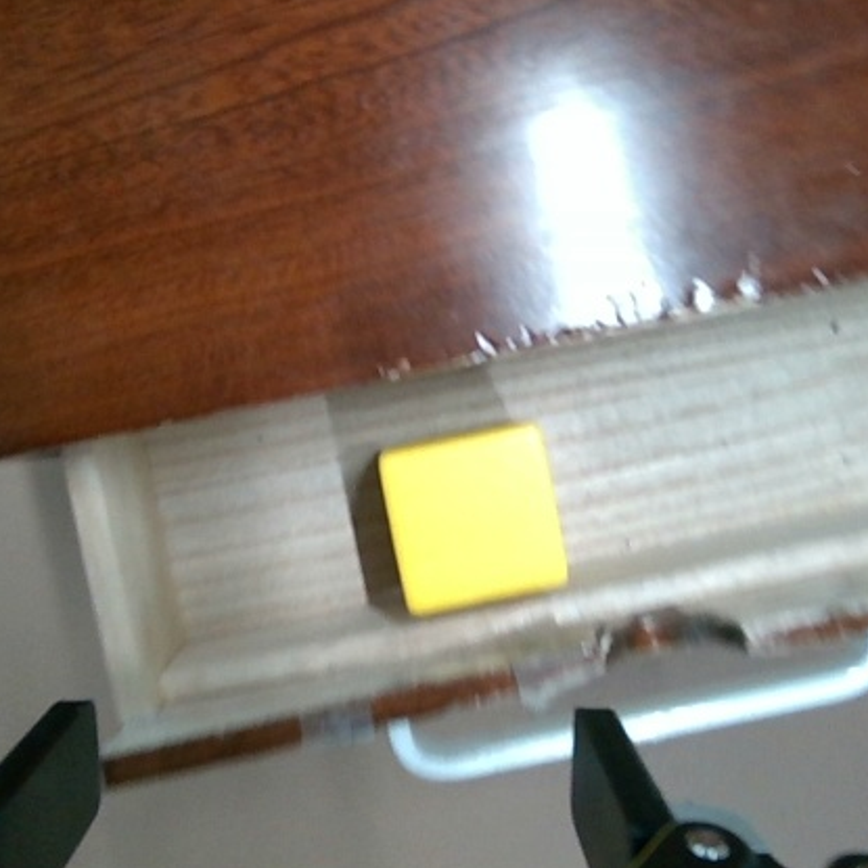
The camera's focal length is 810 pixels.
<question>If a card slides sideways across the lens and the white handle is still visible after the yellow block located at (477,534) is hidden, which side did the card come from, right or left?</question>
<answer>Left.</answer>
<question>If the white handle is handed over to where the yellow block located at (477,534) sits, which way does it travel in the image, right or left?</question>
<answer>Left.</answer>
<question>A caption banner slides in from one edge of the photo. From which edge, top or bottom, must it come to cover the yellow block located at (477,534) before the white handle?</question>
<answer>Top.</answer>
